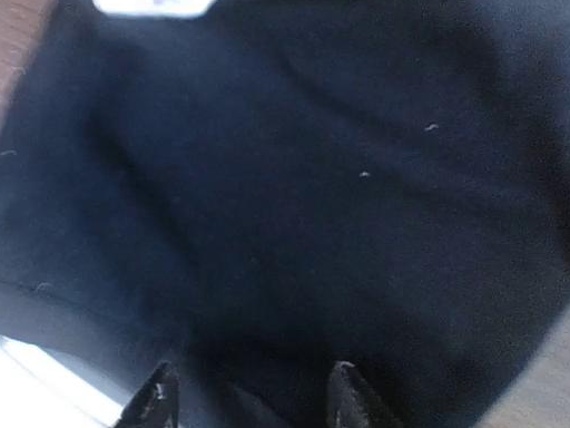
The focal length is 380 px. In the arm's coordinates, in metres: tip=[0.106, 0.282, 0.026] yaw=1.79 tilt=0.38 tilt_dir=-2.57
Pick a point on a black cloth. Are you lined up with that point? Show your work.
Black cloth: at (323, 171)
Spot straight below the gripper: (258, 363)
Gap right in the image: about 0.018 m
Gap up in the image: about 0.057 m
Image right, in the arm's axes = (cos(yaw), sin(yaw)) = (cos(1.79), sin(1.79)) = (-0.217, 0.976)
Image up, in the arm's axes = (-sin(yaw), cos(yaw)) = (-0.976, -0.217)
Move = gap right * image right + gap up * image up = 0.018 * (-0.217, 0.976) + 0.057 * (-0.976, -0.217) = (-0.060, 0.005) m
Target = tip + move = (0.106, 0.282) + (-0.060, 0.005) = (0.046, 0.287) m
Length of the move = sqrt((-0.060)^2 + 0.005^2) = 0.060 m
Lined up (within 0.02 m)? 0.060 >= 0.02, so no
